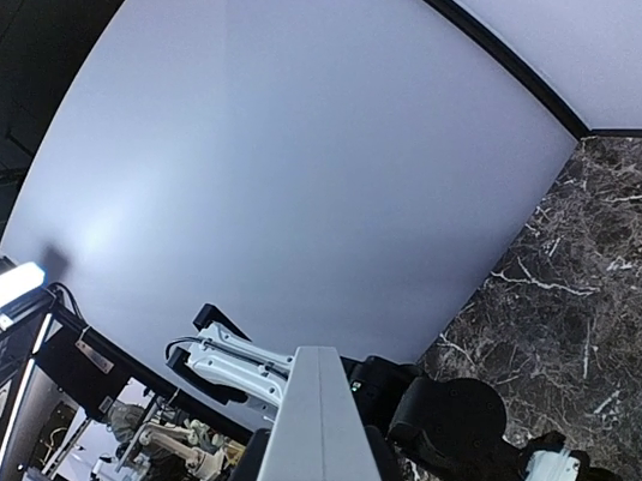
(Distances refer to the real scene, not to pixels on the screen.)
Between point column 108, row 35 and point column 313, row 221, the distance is 0.578 m.
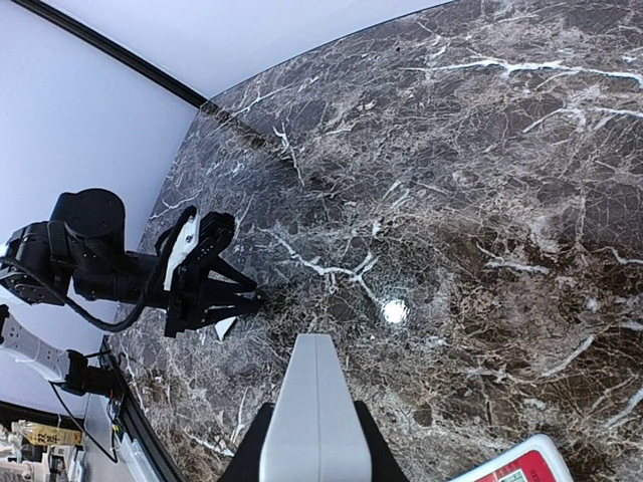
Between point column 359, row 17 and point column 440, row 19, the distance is 0.172 m.
